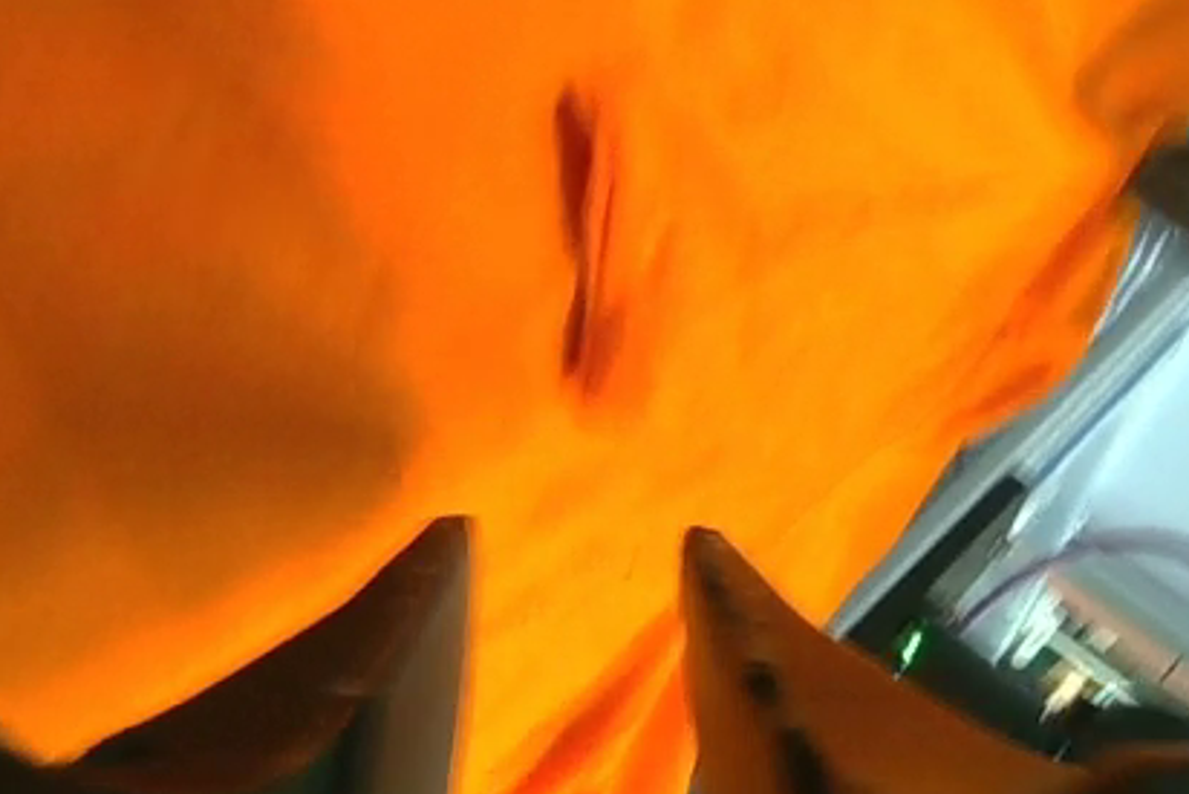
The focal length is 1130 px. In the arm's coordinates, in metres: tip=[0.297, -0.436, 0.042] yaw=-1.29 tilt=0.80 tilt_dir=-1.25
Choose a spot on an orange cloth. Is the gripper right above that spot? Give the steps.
Orange cloth: at (255, 134)
Going straight down, the gripper lands at: (502, 477)
Offset right in the image: about -0.022 m
Offset up in the image: about 0.067 m
Image right, in the arm's axes = (cos(yaw), sin(yaw)) = (cos(-1.29), sin(-1.29)) = (0.277, -0.961)
Image up, in the arm's axes = (-sin(yaw), cos(yaw)) = (0.961, 0.277)
Move = offset right * image right + offset up * image up = -0.022 * (0.277, -0.961) + 0.067 * (0.961, 0.277) = (0.058, 0.040) m
Goal = tip + move = (0.297, -0.436) + (0.058, 0.040) = (0.355, -0.396) m
Distance to move = sqrt(0.058^2 + 0.040^2) = 0.070 m
Lined up (within 0.02 m)? 0.070 >= 0.02, so no
